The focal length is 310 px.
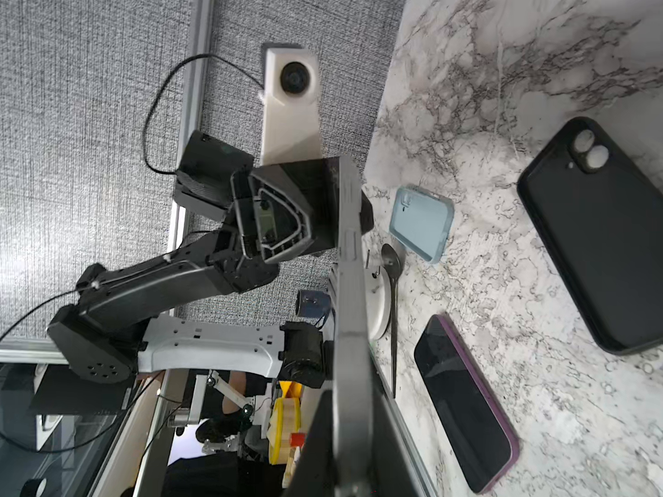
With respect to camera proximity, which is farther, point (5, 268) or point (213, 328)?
point (5, 268)

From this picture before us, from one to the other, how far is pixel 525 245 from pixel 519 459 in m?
0.160

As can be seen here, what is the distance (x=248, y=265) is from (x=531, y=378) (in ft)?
0.929

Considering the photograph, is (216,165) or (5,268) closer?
(216,165)

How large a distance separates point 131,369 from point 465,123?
519mm

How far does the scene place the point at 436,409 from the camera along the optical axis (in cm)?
33.0

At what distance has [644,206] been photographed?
0.577ft

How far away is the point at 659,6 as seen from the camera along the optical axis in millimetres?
179

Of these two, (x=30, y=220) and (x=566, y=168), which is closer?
(x=566, y=168)

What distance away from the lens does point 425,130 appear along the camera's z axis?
17.87 inches

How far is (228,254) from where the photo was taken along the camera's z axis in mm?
349

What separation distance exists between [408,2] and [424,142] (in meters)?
0.343

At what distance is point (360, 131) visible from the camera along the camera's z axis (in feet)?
2.449

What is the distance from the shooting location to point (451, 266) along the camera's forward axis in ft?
1.162

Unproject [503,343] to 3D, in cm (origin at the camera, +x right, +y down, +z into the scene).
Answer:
(15.4, 7.9, 26.7)

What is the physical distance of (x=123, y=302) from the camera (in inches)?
14.99

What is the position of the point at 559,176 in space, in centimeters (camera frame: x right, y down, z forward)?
(18.4, -5.4, 23.2)

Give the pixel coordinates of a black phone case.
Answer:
(626,236)
